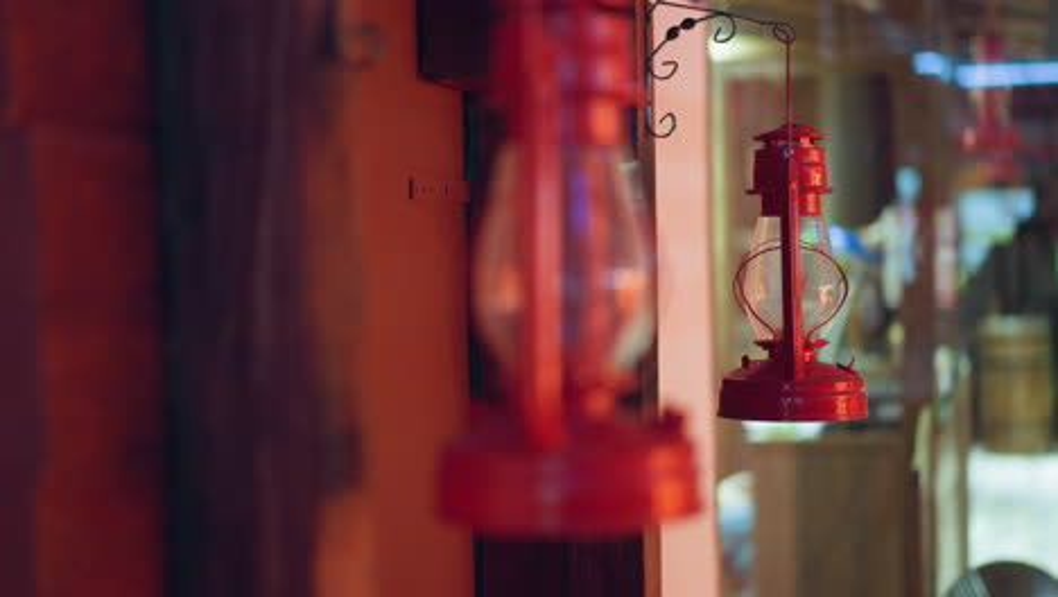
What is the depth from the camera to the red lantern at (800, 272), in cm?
151.9
